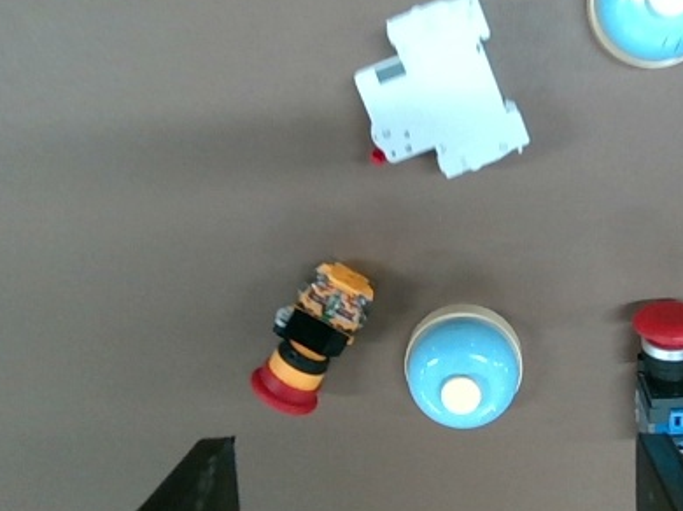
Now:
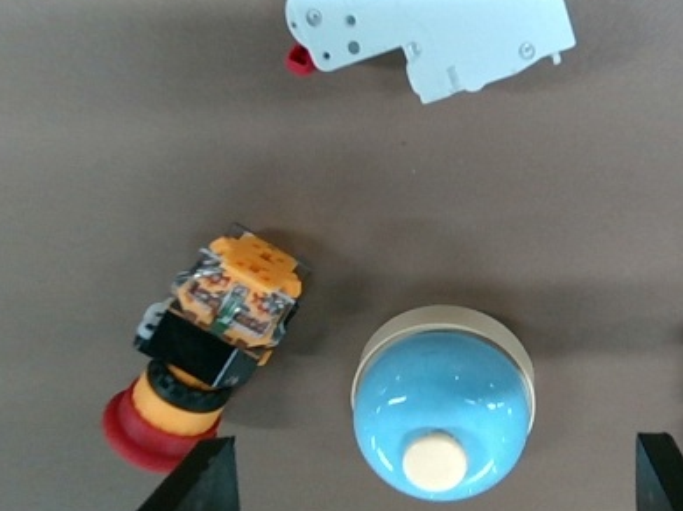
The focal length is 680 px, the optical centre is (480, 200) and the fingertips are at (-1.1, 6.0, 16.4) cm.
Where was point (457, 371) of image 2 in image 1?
[472, 341]
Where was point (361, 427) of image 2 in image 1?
[412, 381]
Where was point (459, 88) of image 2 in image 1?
[467, 168]
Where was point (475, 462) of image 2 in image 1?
[487, 397]
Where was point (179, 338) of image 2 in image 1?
[302, 325]
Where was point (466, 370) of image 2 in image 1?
[478, 340]
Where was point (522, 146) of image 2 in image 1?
[505, 201]
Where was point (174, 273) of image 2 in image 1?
[296, 286]
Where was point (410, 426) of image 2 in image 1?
[443, 376]
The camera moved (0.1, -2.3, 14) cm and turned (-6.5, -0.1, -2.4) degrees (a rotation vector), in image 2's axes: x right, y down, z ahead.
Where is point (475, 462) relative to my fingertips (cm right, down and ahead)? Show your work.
Match in image 1: (487, 397)
Lens distortion: small
Corrected for the turn = (487, 397) rotated by (6.5, 0.1, 2.4) degrees = (482, 316)
Parallax in y = 316 - 462 = -146 px
Pixels from centre = 316 - 200 = 116 px
Depth = (focal length * move down - pixels from centre * move ahead) / parallax = (680 * (-2.3) - 116 * 14) / (-146) = (-1564 - 1624) / (-146) = -3188 / (-146) = 21.8 cm
Right of the camera = (x - centre x) * depth / focal length = (475 - 480) * 21.8 / 680 = -0.2 cm
Down from the camera = (y - centre y) * depth / focal length = (462 - 200) * 21.8 / 680 = 8.4 cm
From the fingertips = (right, down, depth) - fingertips = (-0.2, 8.4, 21.8) - (-1.1, 6.0, 16.4) = (0.9, 2.4, 5.4) cm
Between the fingers? no
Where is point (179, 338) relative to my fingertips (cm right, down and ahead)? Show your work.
Match in image 1: (302, 325)
Lens distortion: small
Corrected for the turn = (302, 325) rotated by (6.5, 0.1, 2.4) degrees = (302, 239)
Parallax in x = 302 - 179 = 123 px
Pixels from centre = 302 - 480 = -178 px
Depth = (focal length * move right - pixels from centre * move ahead) / parallax = (680 * 0.1 - (-178) * 14) / 123 = (68 - (-2492)) / 123 = 2560 / 123 = 20.8 cm
Right of the camera = (x - centre x) * depth / focal length = (179 - 480) * 20.8 / 680 = -9.2 cm
Down from the camera = (y - centre y) * depth / focal length = (338 - 200) * 20.8 / 680 = 4.2 cm
From the fingertips = (right, down, depth) - fingertips = (-9.2, 4.2, 20.8) - (-1.1, 6.0, 16.4) = (-8.1, -1.8, 4.4) cm
Between the fingers? no
